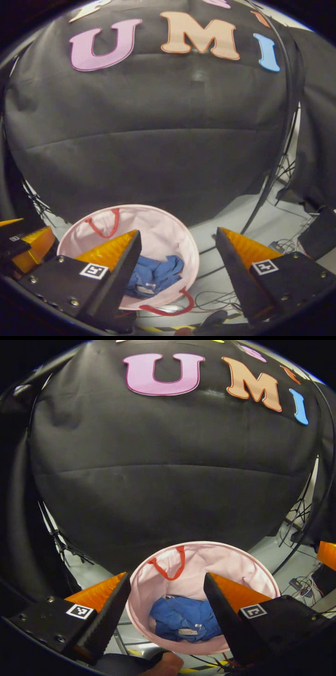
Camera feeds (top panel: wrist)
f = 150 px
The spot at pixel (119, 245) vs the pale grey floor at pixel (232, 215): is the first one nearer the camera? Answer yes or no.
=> yes
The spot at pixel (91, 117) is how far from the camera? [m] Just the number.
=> 0.453
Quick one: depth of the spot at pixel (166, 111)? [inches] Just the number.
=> 19.2
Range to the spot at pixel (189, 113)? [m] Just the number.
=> 0.506
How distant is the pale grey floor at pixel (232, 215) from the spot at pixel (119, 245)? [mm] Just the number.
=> 1040
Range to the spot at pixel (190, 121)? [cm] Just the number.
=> 52.1
